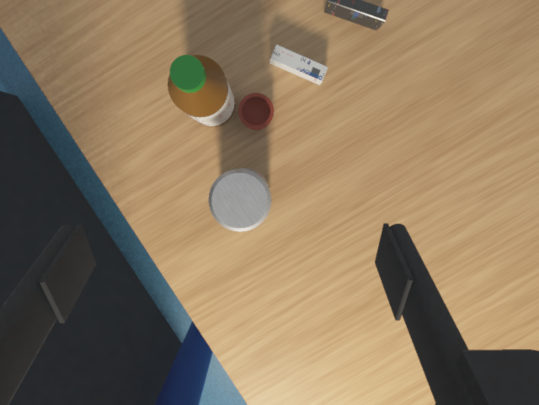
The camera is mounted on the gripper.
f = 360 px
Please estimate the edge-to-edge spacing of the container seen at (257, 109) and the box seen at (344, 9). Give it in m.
0.13 m.
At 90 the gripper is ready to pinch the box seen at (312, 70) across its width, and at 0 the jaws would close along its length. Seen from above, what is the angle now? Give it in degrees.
23 deg.
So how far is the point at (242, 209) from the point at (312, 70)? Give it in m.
0.21 m.
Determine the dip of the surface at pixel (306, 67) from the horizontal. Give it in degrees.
0 deg.
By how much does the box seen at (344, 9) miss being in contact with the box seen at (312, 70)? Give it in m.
0.07 m.
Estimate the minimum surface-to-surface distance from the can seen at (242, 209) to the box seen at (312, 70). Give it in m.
0.14 m.
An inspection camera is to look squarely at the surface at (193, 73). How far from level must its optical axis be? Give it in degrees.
90 deg.
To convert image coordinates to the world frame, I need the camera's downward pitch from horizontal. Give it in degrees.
84 deg.
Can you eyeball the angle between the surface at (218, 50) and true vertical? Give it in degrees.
90 deg.
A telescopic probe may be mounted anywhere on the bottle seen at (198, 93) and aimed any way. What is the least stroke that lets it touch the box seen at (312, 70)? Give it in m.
0.06 m.
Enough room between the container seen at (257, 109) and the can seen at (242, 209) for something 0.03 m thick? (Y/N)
Y.
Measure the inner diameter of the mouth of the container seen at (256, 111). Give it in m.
0.04 m.
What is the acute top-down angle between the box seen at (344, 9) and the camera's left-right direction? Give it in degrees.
18 deg.
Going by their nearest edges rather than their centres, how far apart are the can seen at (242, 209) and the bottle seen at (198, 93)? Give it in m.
0.06 m.
